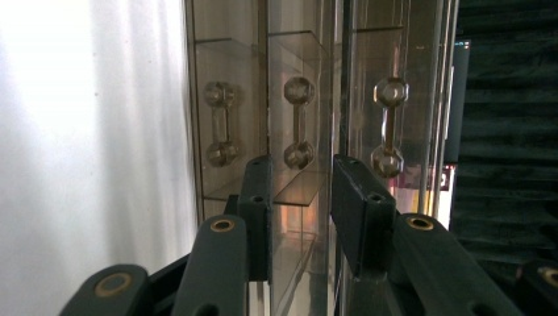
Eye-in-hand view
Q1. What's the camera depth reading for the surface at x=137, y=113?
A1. 102mm.

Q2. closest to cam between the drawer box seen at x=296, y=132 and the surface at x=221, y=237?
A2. The surface at x=221, y=237.

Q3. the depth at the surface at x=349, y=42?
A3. 107mm.

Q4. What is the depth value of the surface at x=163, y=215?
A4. 119mm.

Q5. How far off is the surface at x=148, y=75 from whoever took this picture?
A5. 106mm.

